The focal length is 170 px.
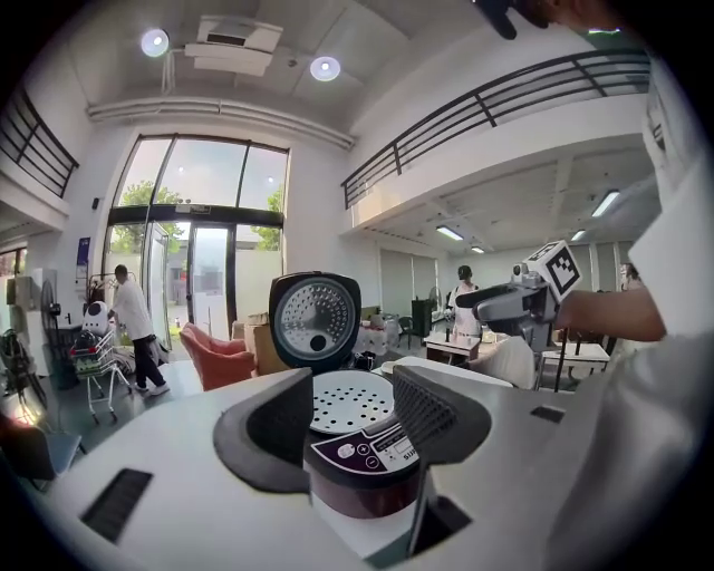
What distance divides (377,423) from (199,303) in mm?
3312

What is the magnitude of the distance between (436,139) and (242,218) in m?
3.417

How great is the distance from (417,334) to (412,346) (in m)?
0.665

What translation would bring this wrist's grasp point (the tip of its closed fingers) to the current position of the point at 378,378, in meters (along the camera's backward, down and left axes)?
(-0.296, 0.190, -0.061)

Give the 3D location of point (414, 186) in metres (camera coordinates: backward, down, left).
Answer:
(-1.994, -1.338, -0.834)

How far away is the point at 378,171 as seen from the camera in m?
2.701

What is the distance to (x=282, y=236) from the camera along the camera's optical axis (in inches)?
119.09

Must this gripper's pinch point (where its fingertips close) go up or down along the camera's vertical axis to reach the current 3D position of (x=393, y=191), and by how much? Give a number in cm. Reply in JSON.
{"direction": "up", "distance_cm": 147.9}

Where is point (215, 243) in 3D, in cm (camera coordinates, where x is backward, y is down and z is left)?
(-242.0, -74.3, 237.7)

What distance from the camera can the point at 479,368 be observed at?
0.909 metres

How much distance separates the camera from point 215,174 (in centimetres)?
232.3

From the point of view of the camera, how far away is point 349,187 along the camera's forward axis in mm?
3475

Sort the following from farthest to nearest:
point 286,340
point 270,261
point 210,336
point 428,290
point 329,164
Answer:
point 428,290, point 329,164, point 270,261, point 210,336, point 286,340

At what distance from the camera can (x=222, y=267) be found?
2488 millimetres

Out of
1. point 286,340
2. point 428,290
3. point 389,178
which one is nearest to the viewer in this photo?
point 286,340

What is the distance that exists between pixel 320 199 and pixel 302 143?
1.497 meters

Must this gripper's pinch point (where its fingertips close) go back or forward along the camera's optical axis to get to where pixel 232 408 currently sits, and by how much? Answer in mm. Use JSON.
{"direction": "back", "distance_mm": 64}

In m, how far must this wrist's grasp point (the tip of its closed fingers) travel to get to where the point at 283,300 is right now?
0.340

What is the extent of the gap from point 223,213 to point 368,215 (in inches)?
101.85

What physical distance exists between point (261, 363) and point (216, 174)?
11.317 feet

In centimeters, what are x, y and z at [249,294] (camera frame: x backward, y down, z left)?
(-276.0, 16.0, 185.4)

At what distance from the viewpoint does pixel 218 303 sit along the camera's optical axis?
2.433m

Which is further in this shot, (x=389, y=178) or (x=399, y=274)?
(x=399, y=274)

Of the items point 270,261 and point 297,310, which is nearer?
point 297,310

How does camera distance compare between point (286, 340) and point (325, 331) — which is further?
point (325, 331)

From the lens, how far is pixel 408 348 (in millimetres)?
3697

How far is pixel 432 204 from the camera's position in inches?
88.40
